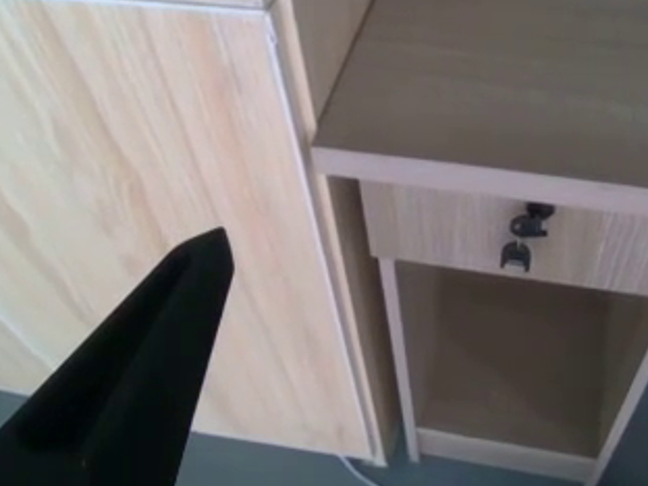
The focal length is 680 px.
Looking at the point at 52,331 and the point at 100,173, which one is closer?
the point at 100,173

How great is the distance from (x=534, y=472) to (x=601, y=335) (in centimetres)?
22.2

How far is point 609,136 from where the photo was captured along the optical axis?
18.47 inches

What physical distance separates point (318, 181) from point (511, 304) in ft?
1.867

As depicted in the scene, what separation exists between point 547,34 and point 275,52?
0.242m

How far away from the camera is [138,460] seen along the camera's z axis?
0.096 metres

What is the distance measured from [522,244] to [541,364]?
1.613 feet

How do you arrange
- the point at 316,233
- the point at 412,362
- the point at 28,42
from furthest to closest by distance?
the point at 412,362
the point at 316,233
the point at 28,42

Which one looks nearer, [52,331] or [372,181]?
[372,181]

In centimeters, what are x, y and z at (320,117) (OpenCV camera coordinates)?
(0.0, -9.2, 51.5)

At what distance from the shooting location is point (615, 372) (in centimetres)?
79.9

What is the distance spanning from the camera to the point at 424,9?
587mm

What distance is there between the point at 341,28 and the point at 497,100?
0.130 meters

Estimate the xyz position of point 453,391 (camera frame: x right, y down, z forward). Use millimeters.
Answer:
(182, 207, 938)

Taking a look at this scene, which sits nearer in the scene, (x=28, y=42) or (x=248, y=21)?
(x=248, y=21)

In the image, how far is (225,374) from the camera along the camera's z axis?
824mm

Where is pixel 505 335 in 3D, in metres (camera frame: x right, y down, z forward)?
(0.267, 0.135, 0.975)

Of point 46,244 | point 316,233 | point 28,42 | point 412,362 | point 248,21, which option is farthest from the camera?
point 412,362

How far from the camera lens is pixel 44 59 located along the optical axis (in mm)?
504

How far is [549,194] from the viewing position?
0.460 metres

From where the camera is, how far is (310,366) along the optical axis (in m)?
0.753

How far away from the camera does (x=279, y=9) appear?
1.420 ft

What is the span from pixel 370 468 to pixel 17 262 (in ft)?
1.851
